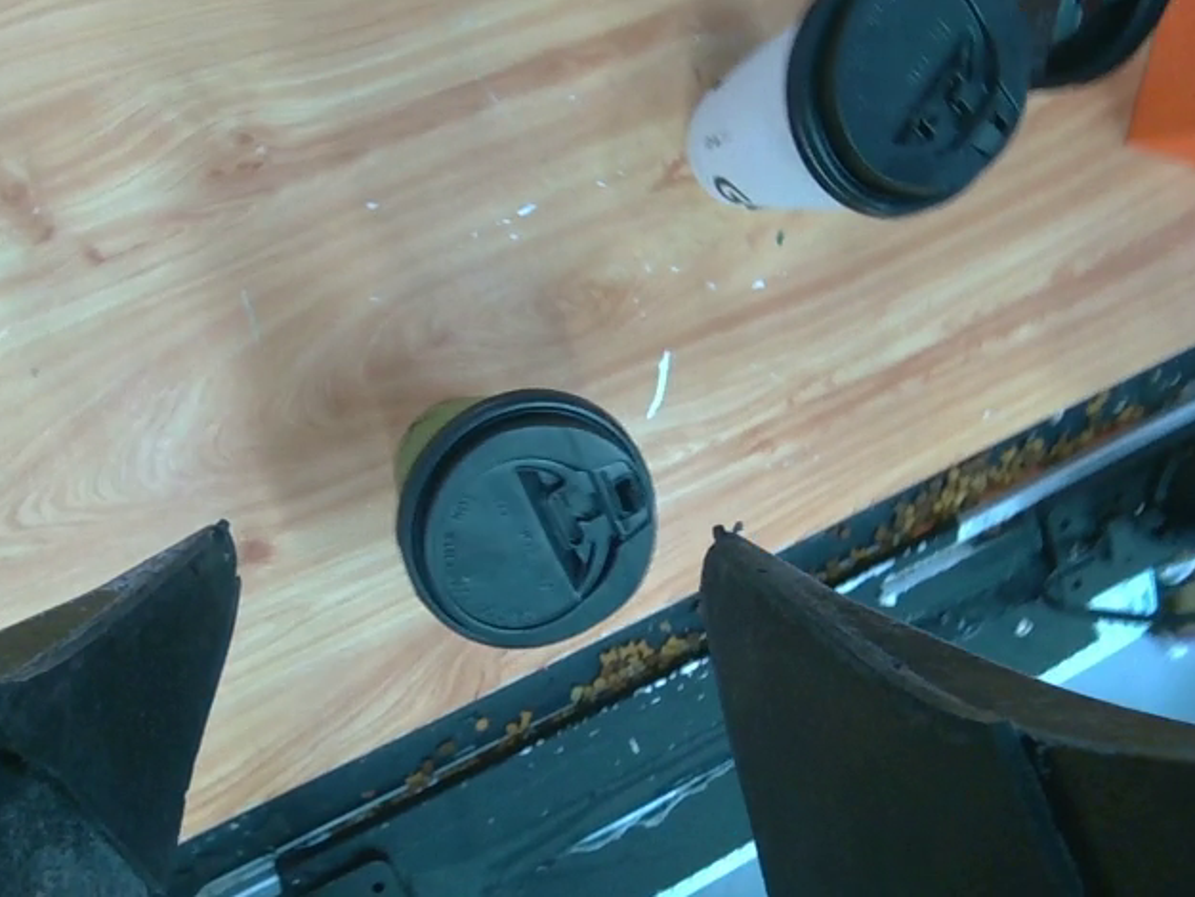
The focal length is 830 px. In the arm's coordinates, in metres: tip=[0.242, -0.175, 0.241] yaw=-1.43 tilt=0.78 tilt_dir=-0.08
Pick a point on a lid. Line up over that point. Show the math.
Lid: at (525, 497)
Going straight down, the gripper lands at: (359, 416)
Offset right in the image ≈ 0.043 m
Offset up in the image ≈ -0.015 m
Image right, in the arm's axes = (cos(yaw), sin(yaw)) = (cos(-1.43), sin(-1.43)) = (0.140, -0.990)
Image up, in the arm's axes = (-sin(yaw), cos(yaw)) = (0.990, 0.140)
Move = offset right × image right + offset up × image up = 0.043 × (0.140, -0.990) + (-0.015) × (0.990, 0.140) = (-0.009, -0.045) m
New position = tip + move = (0.242, -0.175) + (-0.009, -0.045) = (0.233, -0.220) m
Length of the move = √((-0.009)² + (-0.045)²) = 0.046 m
Lined up before moving (within 0.02 m)? 0.046 ≥ 0.02, so no
